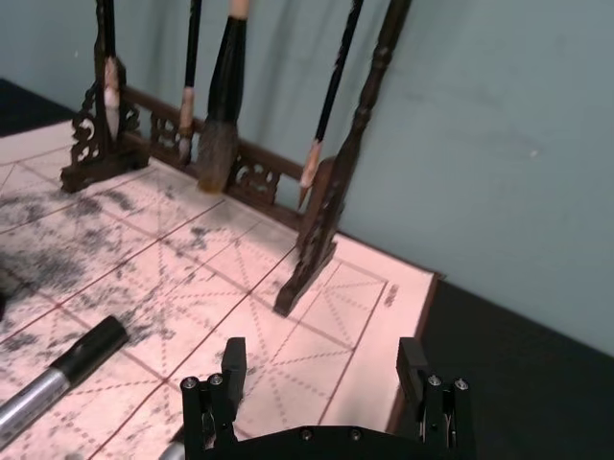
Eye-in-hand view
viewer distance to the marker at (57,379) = 21.6 cm.
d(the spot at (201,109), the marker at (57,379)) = 33.5 cm.
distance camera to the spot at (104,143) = 38.4 cm.
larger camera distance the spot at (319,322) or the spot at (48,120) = The spot at (48,120).
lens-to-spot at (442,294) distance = 37.8 cm.
